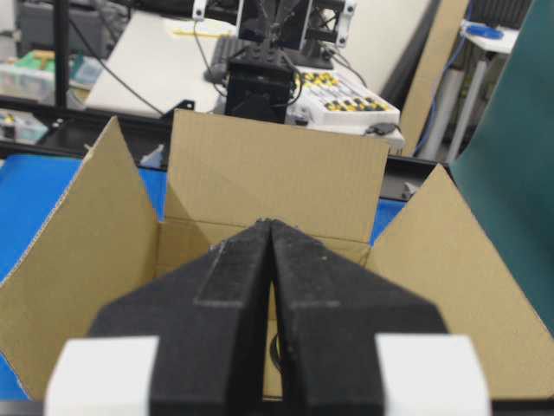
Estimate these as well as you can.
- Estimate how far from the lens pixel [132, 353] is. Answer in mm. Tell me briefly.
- Seen from the camera, pixel [132, 353] lies at a depth of 82 mm.
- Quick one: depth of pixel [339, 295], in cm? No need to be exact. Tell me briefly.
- Pixel [339, 295] appears at a camera distance of 10 cm.
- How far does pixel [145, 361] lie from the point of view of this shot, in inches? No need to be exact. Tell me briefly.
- The estimated depth of pixel [145, 361] from the camera is 3 in.
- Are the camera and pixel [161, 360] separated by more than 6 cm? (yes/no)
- Yes
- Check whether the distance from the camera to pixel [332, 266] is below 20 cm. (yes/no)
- Yes
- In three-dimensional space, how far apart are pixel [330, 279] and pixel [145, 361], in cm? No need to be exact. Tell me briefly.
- As the crow flies, pixel [330, 279] to pixel [145, 361] is 4 cm.
